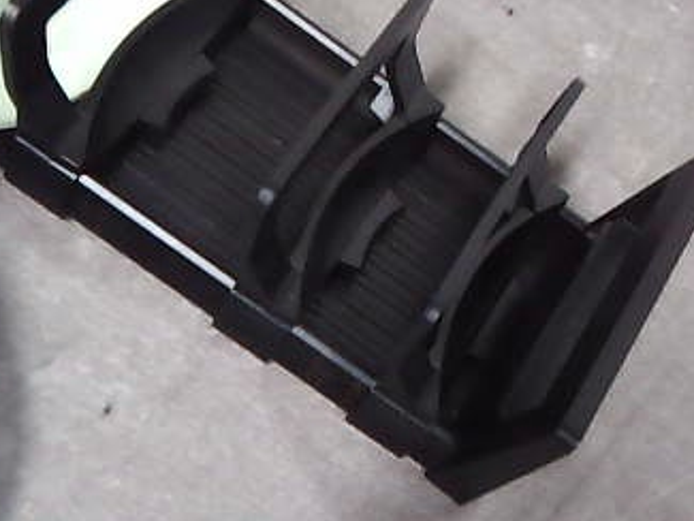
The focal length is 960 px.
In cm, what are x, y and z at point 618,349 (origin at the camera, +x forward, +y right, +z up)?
(27.2, 7.6, -2.5)

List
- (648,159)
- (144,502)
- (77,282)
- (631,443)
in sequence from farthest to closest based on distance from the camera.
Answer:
(648,159) > (631,443) > (77,282) > (144,502)

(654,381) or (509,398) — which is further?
(654,381)

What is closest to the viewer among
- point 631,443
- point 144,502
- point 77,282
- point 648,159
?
point 144,502

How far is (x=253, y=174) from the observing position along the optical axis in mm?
344

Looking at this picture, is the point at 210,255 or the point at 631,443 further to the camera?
the point at 631,443

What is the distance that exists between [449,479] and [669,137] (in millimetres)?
191

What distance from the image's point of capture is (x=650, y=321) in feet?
1.230

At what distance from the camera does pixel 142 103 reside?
1.081 ft

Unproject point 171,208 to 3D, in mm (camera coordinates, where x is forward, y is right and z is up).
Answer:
(328, -59, 18)

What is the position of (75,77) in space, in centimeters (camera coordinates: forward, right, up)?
(32.0, -8.8, 5.9)

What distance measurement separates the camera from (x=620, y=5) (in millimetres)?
439

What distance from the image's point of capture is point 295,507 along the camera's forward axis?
0.305 meters

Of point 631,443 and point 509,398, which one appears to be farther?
point 631,443

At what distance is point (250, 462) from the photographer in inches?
12.07

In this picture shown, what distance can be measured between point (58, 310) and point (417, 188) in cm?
13.7

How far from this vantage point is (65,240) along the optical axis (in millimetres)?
320

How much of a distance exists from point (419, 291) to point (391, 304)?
0.041 feet

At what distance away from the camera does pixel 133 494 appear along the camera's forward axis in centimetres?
29.2

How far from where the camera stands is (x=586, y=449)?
344 millimetres

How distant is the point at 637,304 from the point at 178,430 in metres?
0.146

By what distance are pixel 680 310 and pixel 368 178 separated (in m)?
0.139

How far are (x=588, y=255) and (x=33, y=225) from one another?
0.622 ft
